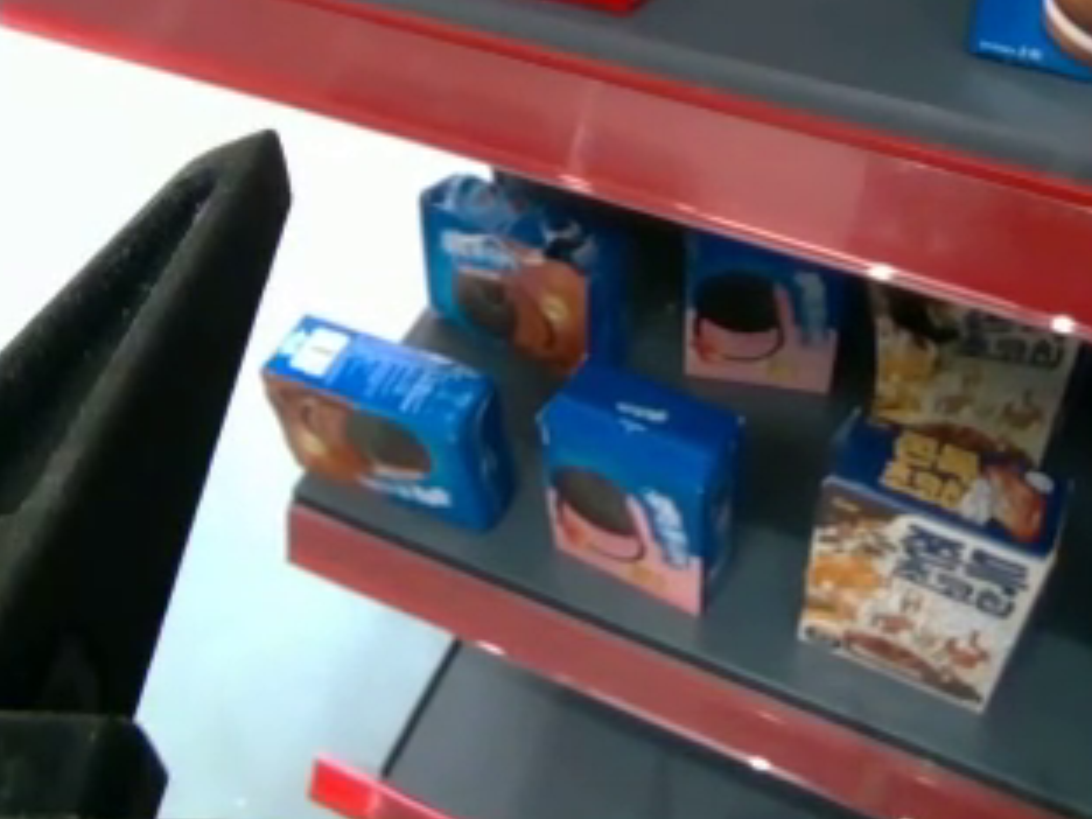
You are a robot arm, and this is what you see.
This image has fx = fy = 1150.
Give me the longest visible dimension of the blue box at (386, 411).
15.2 centimeters.
